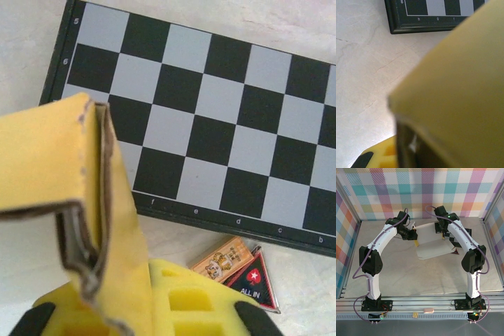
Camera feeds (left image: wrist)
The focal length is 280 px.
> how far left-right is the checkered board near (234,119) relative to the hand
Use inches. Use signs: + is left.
-3.3
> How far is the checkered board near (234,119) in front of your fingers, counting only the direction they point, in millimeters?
178
